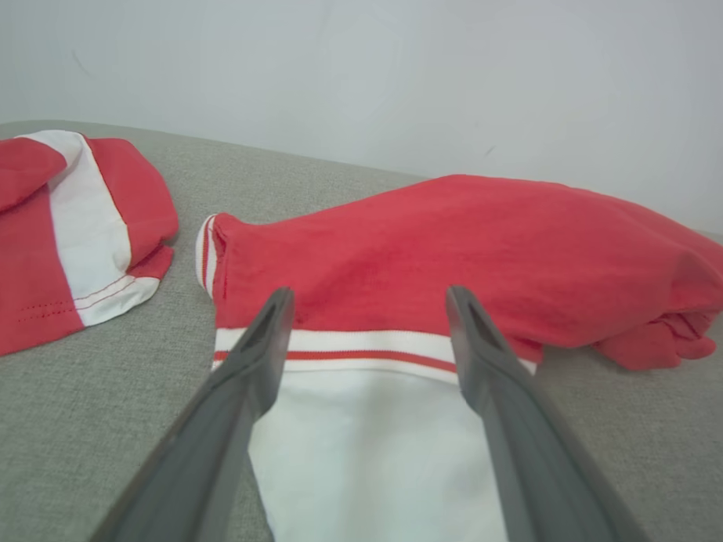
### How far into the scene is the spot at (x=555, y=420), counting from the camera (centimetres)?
6.6

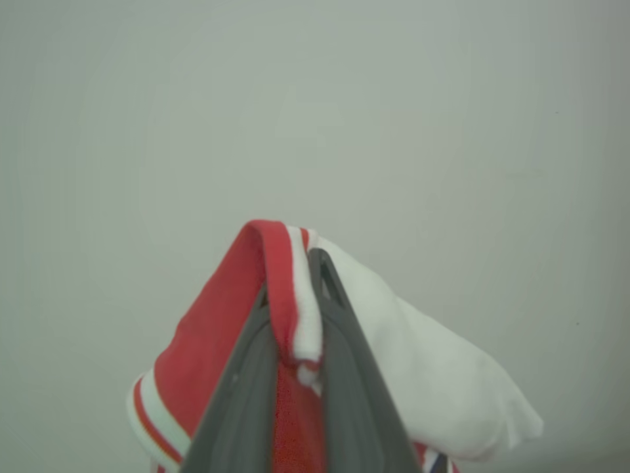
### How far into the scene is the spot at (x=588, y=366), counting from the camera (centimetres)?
67.5

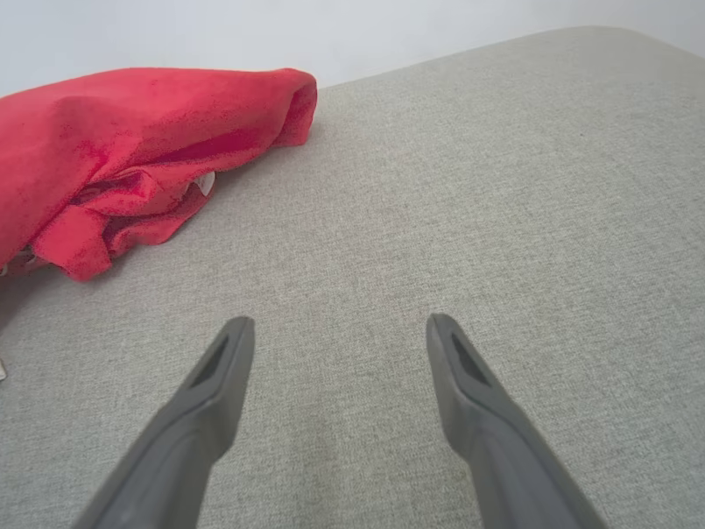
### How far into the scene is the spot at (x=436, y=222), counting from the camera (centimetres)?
23.4

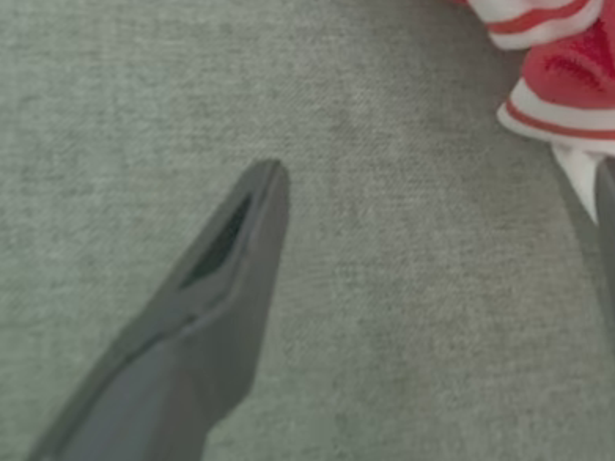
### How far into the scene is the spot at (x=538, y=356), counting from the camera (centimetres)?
15.7

